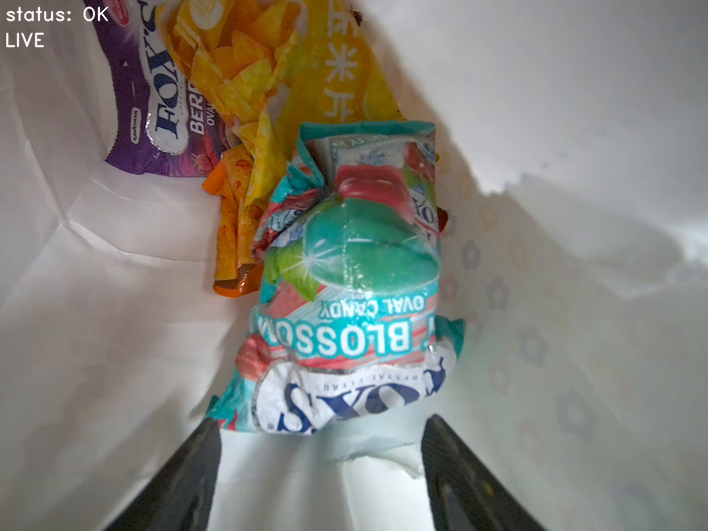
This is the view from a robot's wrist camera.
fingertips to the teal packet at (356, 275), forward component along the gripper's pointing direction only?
About 2.6 cm.
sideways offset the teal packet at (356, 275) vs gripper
I'd say 1.3 cm right.
